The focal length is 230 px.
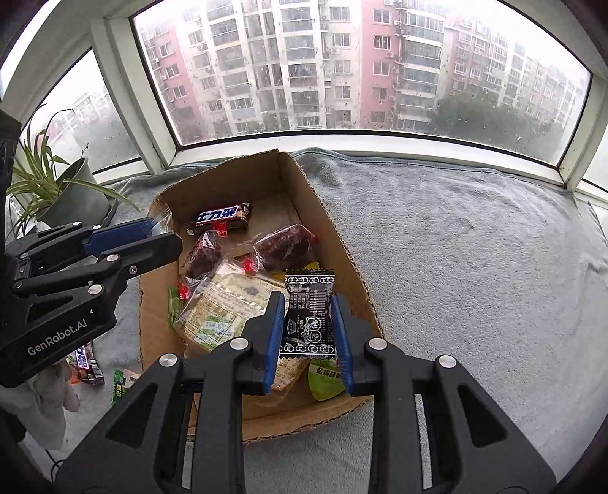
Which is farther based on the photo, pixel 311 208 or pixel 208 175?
pixel 208 175

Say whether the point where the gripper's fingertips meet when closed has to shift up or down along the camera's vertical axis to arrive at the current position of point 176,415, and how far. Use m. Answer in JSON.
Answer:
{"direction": "down", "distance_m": 0.017}

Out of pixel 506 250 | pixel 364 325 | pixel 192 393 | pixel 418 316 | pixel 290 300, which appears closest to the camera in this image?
pixel 192 393

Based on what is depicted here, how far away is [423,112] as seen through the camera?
29.0cm

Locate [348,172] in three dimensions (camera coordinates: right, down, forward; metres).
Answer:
(0.060, -0.093, 0.309)

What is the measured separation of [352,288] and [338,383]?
73 millimetres

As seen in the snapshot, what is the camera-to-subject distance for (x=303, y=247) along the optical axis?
0.213 meters

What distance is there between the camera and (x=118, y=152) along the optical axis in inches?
14.39

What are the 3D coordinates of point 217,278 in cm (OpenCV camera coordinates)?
(-7.4, 3.3, 18.8)

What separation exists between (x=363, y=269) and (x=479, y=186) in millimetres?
243

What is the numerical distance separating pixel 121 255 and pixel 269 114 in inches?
12.12

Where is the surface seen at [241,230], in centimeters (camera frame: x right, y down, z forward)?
(-7.3, -1.1, 26.0)

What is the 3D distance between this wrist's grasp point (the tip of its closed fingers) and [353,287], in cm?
4.8

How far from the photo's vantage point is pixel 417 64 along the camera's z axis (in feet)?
0.754

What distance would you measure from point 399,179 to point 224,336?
281 millimetres

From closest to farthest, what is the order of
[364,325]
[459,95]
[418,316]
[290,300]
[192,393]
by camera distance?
[192,393] < [364,325] < [290,300] < [418,316] < [459,95]

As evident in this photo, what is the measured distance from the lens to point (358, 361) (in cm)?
7.2

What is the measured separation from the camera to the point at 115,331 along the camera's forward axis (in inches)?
7.80

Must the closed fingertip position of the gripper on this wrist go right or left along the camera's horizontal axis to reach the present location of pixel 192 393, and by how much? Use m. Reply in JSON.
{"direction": "left", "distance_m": 0.041}

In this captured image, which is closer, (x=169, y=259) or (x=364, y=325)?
(x=364, y=325)

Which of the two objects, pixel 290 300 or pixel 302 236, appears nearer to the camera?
pixel 290 300

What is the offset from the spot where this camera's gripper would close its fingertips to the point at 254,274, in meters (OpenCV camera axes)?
(-0.043, -0.008, 0.061)

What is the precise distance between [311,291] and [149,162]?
374 mm

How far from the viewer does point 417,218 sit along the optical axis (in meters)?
0.255

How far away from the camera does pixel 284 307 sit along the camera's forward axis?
0.362 feet

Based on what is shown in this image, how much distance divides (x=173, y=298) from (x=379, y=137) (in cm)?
35.2

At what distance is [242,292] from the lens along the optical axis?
17.8 cm
